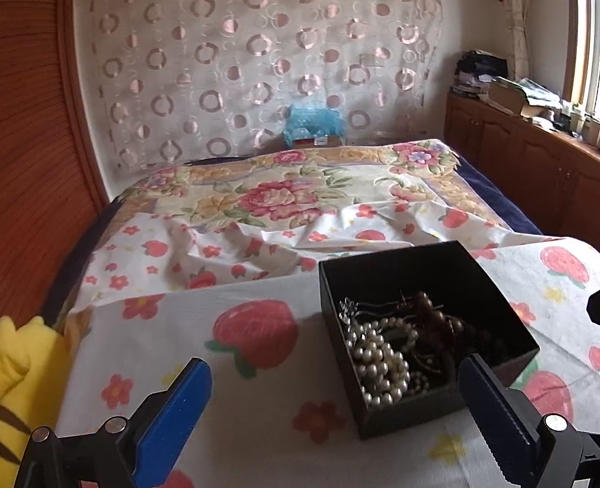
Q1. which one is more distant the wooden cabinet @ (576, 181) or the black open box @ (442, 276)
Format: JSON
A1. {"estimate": "wooden cabinet"}

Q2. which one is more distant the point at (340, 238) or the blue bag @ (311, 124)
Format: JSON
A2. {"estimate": "blue bag @ (311, 124)"}

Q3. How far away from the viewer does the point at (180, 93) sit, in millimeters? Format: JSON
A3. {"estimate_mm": 1695}

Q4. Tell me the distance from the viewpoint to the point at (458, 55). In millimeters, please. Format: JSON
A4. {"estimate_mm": 1696}

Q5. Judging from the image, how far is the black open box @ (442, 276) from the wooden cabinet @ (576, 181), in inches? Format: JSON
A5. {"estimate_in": 53.1}

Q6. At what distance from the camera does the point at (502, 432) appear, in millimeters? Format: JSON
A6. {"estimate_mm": 60}

